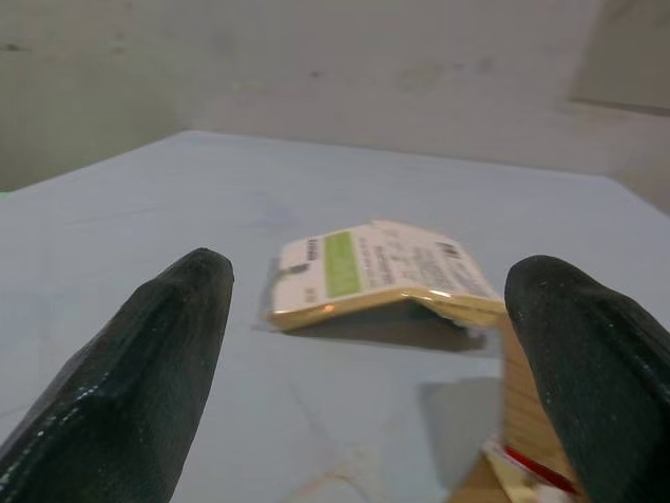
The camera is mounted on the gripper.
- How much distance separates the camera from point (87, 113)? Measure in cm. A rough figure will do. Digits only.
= 89
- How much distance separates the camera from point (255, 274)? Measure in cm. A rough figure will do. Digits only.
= 33
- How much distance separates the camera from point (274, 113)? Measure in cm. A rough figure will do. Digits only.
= 86
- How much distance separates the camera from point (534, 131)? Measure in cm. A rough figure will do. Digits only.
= 84
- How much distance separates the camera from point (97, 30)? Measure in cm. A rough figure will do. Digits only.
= 83
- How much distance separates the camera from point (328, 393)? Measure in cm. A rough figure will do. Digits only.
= 23
